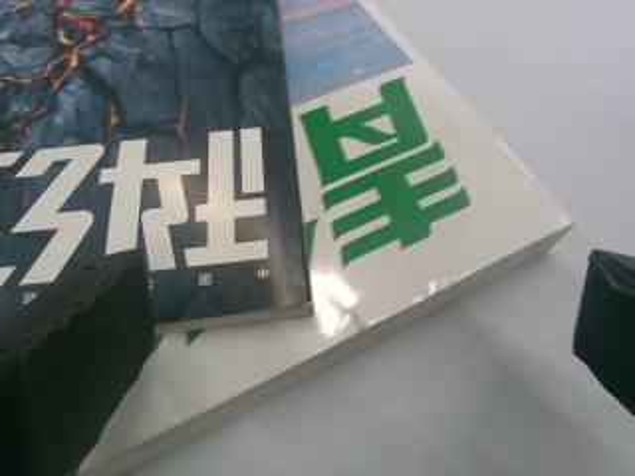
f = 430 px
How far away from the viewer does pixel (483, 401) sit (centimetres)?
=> ~10.7 centimetres
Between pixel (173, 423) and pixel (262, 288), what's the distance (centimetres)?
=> ~3.3 centimetres
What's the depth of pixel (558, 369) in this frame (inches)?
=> ~4.3 inches
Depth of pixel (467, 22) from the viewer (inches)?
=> ~7.0 inches
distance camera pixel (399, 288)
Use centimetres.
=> ~10.3 centimetres
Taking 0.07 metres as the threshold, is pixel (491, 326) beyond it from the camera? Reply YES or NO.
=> YES
